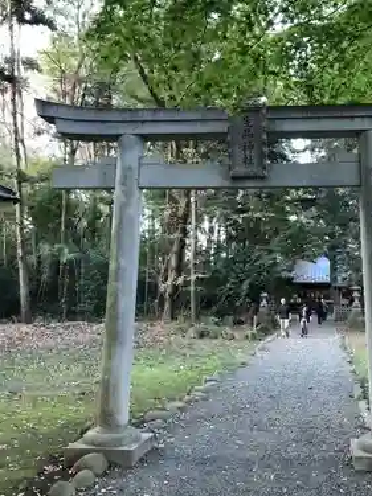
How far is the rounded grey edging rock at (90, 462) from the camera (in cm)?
604.7
